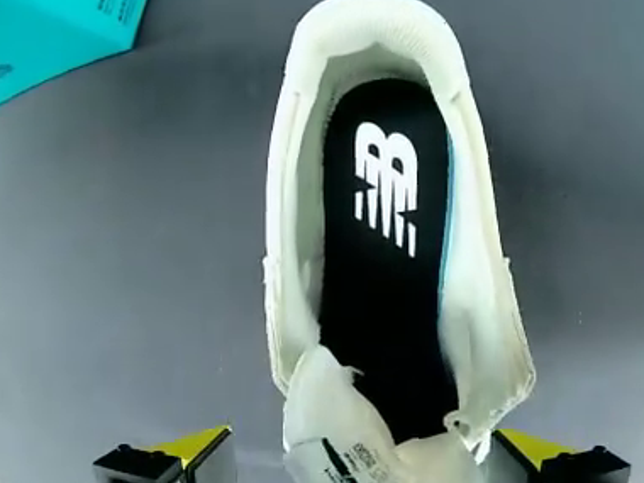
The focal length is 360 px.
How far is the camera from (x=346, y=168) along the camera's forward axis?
0.16 metres

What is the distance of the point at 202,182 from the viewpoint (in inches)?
8.08

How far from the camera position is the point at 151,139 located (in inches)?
8.09

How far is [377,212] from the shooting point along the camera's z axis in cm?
15.8

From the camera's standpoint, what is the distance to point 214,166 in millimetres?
203

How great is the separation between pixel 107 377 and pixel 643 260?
1.377ft

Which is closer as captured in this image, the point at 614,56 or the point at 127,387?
the point at 614,56

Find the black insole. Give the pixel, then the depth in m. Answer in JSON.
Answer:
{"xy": [385, 251], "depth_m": 0.160}

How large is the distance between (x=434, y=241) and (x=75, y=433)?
0.38 meters

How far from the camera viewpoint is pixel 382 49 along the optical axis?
3.56 inches

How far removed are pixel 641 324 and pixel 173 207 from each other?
0.34 metres

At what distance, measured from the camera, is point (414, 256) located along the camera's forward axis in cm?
15.5

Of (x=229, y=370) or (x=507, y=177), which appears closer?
(x=507, y=177)

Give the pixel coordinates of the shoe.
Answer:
(305, 226)

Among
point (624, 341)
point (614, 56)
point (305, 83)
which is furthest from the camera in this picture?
point (624, 341)

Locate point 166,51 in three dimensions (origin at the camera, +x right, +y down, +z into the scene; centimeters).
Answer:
(-10.3, -12.8, 19.6)

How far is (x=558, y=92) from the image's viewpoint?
0.17 m

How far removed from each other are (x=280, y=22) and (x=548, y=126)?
0.553ft

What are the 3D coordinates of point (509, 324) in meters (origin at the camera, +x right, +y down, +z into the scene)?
(0.057, 0.024, 0.096)
